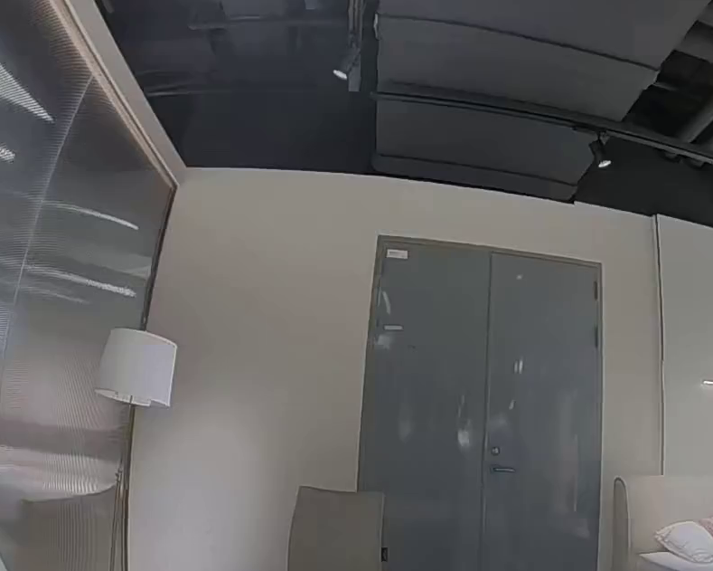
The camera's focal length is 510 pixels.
Question: How far is the surface at 630,278 from me, looking through this camera?
Answer: ~3.05m

Question: How far is the surface at 364,290 from me, looking through this camera?
Answer: ~3.08m

Question: How far is the surface at 257,441 from me, looking through this camera?
Answer: ~2.79m

Question: How far is the surface at 293,143 from me, looking through this camera?
Answer: ~3.48m

Question: How far is the surface at 450,560 from me, looking through this camera?
Answer: ~2.52m

